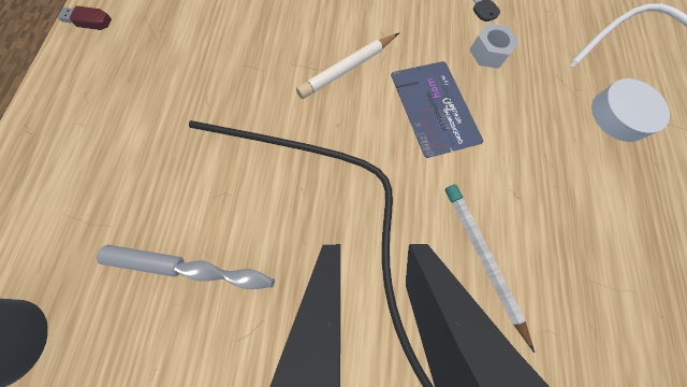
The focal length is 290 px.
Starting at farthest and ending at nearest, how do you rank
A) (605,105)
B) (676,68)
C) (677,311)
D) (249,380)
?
(676,68), (605,105), (677,311), (249,380)

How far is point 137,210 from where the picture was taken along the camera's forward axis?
207 mm

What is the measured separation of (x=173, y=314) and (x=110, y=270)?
0.176 ft

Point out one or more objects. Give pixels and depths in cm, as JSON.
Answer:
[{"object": "cap", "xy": [630, 110], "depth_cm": 24.1}, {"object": "pen", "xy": [342, 67], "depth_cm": 24.4}, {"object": "card", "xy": [436, 109], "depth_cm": 24.8}, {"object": "nut", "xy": [491, 53], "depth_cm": 25.1}, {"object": "pencil", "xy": [488, 263], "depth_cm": 20.2}, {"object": "key", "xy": [485, 10], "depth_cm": 28.3}]

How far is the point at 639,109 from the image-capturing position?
242 mm

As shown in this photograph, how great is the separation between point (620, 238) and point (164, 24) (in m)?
0.419

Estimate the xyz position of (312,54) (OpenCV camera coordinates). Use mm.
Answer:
(-27, -124, 258)

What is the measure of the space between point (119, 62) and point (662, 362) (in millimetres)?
467

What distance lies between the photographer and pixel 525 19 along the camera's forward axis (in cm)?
28.7

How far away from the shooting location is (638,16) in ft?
0.978

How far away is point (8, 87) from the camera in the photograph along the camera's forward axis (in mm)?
954

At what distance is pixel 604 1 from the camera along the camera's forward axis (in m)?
0.302

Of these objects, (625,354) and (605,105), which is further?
(605,105)

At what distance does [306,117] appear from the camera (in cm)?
23.8

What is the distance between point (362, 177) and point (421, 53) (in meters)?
0.136

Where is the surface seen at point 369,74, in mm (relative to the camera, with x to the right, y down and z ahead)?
(23, -105, 255)

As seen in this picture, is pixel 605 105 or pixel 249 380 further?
pixel 605 105

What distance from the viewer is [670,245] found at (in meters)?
0.224
